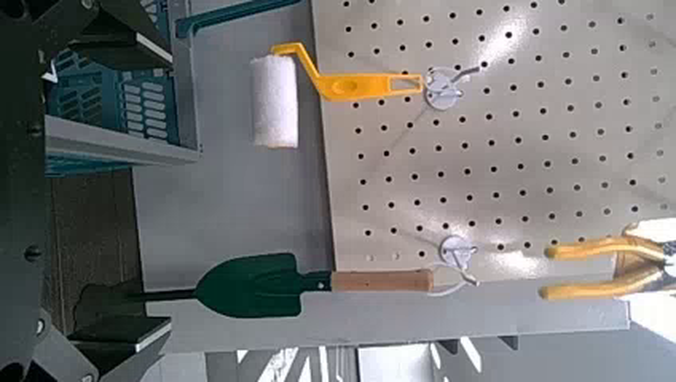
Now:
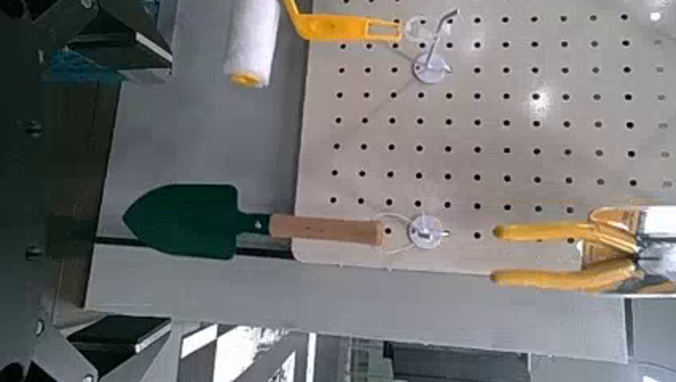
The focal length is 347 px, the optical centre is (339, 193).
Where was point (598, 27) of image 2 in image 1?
[597, 34]
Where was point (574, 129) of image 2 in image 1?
[579, 139]
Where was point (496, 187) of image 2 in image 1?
[514, 201]
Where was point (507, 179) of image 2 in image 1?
[523, 193]
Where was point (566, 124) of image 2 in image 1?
[572, 135]
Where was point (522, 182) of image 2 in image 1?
[536, 194]
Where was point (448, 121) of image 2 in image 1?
[464, 145]
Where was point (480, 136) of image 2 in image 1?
[495, 155]
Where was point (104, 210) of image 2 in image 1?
[145, 269]
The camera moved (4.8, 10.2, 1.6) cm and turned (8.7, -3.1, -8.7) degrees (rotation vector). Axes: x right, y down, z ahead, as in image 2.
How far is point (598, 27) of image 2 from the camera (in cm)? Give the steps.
Match in image 1: (597, 34)
Lens distortion: small
Corrected for the turn = (597, 34) rotated by (-8.7, 3.1, 8.7) degrees = (631, 129)
Shift in y = 129 - 27 = 102 px
Pixels from centre = 129 - 193 = -64 px
Depth = (focal length * move down - pixels from centre * move ahead) / shift = (347 * 10.2 - (-64) * 1.6) / 102 = (3539.4 - (-102.4)) / 102 = 3641.8 / 102 = 35.7 cm
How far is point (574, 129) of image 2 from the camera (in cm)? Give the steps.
Match in image 1: (579, 139)
Lens distortion: small
Corrected for the turn = (579, 139) rotated by (-8.7, 3.1, 8.7) degrees = (608, 230)
Shift in y = 230 - 129 = 101 px
Pixels from centre = 230 - 193 = 37 px
Depth = (focal length * move down - pixels from centre * move ahead) / shift = (347 * 10.2 - 37 * 1.6) / 101 = (3539.4 - 59.2) / 101 = 3480.2 / 101 = 34.5 cm
